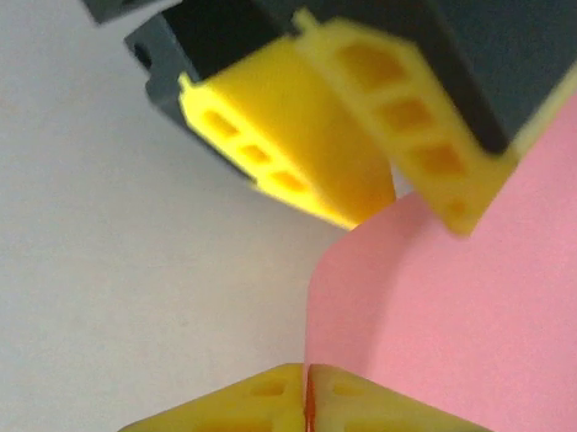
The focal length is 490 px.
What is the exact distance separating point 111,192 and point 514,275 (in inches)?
5.39

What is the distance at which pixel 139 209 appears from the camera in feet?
0.505

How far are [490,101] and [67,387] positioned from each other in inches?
4.84

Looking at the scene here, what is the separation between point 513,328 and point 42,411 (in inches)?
5.51

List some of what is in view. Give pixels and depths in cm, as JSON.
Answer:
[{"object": "paper", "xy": [539, 325], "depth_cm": 15.6}]

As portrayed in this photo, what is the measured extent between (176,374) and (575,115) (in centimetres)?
18.7

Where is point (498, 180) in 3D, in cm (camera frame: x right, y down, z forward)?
(3.7, -0.6, 8.3)

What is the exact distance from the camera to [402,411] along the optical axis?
2.81 inches

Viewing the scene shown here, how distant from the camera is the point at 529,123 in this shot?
7.6 cm

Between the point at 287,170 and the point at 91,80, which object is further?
the point at 91,80

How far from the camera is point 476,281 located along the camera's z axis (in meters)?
0.159

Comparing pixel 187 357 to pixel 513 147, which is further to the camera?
pixel 187 357

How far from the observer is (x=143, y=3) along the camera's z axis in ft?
0.343

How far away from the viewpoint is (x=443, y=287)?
6.16 inches

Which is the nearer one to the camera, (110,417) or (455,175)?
(455,175)

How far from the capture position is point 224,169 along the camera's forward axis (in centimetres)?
16.5

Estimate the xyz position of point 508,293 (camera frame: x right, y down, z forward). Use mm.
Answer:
(74, 26, 159)

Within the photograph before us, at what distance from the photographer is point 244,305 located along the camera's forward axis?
145 mm
